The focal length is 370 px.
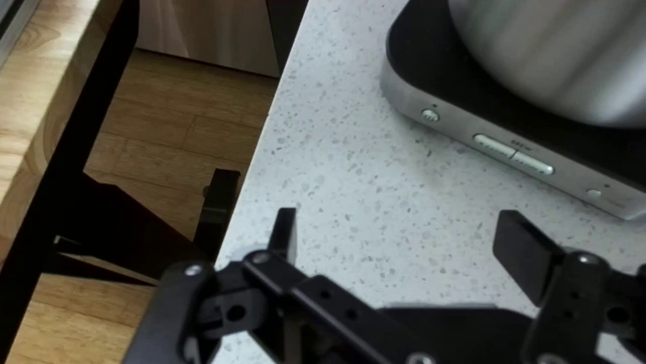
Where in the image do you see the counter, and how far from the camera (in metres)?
[353, 177], 0.207 metres

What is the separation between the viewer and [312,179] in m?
0.21

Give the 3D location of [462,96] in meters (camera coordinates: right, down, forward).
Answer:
(0.067, -0.043, 0.183)

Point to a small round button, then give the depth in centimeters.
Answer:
(594,193), 18.2 centimeters

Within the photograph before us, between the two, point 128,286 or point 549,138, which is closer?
point 549,138

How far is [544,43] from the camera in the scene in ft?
0.50

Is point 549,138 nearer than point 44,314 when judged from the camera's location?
Yes

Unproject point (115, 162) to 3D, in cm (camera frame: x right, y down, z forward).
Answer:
(-68.0, -6.9, 119.9)

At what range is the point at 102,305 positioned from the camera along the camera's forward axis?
1029 mm

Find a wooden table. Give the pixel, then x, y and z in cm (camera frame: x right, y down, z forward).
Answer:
(55, 86), at (-27.5, -9.9, 37.7)

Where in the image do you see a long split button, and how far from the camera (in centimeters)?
(516, 157), 18.9 centimeters

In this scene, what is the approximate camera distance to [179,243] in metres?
0.76

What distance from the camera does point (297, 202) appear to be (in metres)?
0.20

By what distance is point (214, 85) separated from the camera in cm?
130.5

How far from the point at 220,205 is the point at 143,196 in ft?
0.94

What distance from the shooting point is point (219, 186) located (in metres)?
1.07

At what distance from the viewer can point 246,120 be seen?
1253mm

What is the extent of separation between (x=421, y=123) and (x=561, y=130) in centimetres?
7.2

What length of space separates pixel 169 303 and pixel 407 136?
0.16 meters

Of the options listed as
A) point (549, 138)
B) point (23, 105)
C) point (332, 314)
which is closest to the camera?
point (332, 314)

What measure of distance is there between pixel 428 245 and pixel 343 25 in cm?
15.6
